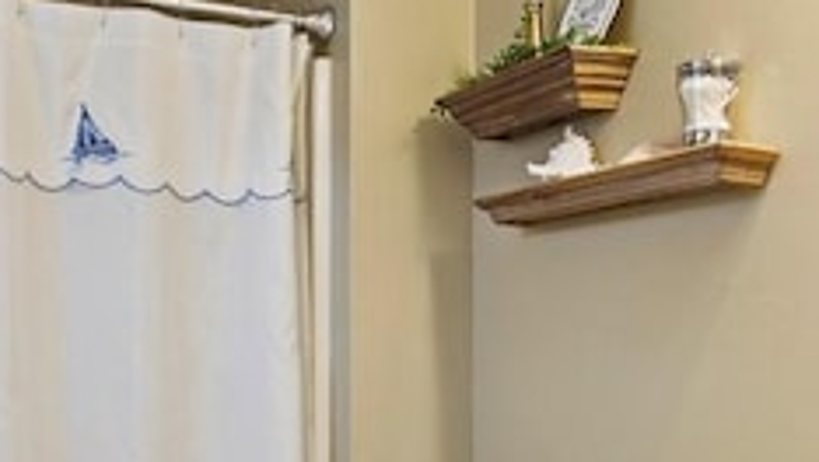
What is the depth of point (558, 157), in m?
1.524
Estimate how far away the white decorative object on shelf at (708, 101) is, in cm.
128.7
